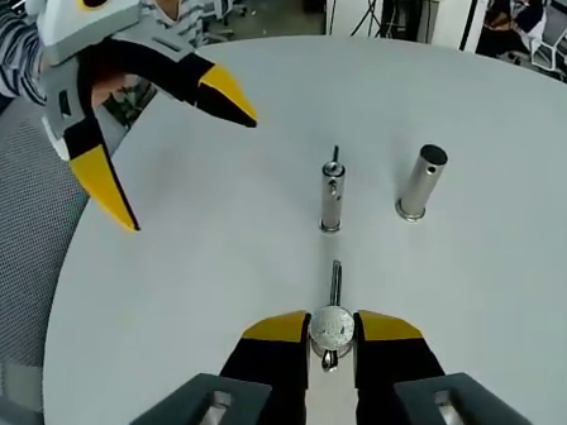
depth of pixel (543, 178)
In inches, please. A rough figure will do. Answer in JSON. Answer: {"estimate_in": 8}
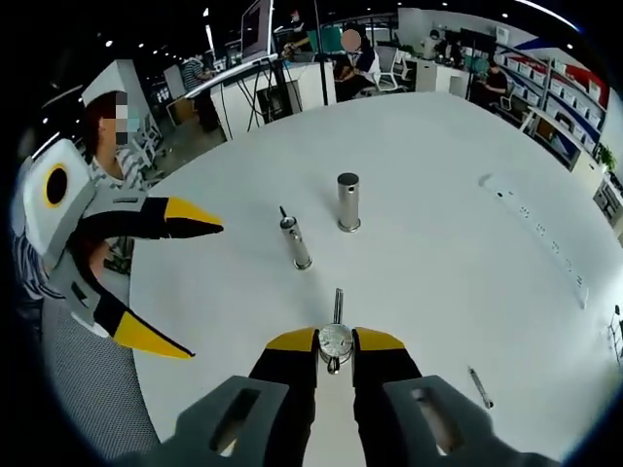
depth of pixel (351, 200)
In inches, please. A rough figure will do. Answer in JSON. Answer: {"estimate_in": 7}
